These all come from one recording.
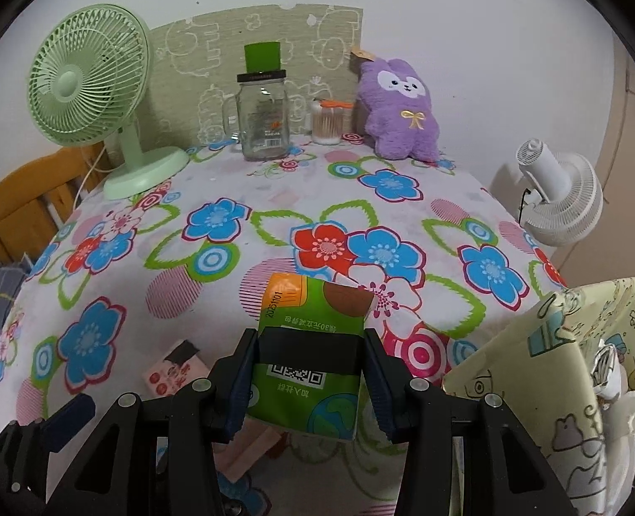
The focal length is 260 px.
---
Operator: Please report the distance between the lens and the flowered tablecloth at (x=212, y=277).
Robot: around 19.8 centimeters
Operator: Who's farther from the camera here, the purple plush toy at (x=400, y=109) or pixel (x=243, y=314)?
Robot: the purple plush toy at (x=400, y=109)
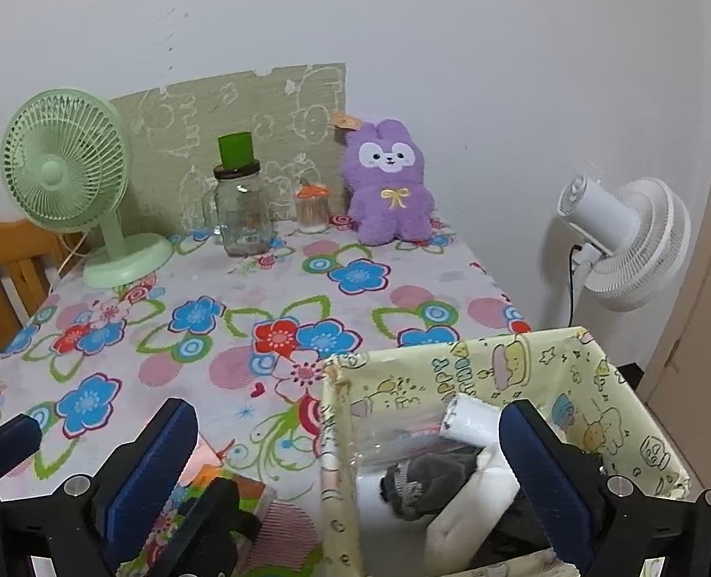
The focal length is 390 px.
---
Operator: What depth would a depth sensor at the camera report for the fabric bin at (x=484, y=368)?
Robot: around 25.7 centimeters
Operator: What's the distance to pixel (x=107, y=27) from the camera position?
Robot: around 47.0 centimeters
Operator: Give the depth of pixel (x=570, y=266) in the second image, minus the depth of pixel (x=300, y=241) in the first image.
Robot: 45.2 centimeters
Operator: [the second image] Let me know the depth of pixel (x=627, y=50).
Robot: around 59.6 centimeters
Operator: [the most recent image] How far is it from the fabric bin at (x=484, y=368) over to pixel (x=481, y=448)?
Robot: around 5.6 centimeters
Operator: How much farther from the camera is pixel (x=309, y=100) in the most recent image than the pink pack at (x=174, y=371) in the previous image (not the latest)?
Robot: 48.2 centimeters
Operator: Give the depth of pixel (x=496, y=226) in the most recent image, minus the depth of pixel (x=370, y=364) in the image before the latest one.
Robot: 69.5 centimeters
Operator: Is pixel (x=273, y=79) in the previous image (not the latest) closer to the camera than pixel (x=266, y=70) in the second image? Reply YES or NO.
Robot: YES
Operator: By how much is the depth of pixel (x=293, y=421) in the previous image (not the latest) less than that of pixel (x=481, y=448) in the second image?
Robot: 14.3 centimeters
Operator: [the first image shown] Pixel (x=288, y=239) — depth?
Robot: around 23.3 centimeters
